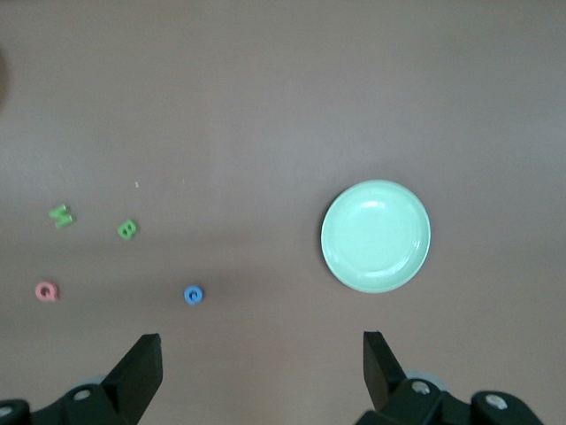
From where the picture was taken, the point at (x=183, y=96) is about 23.4 inches away.
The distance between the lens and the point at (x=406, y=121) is 24.2 inches.
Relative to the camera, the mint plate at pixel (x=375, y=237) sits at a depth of 24.7 inches.
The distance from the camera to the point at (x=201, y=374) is 24.9 inches.
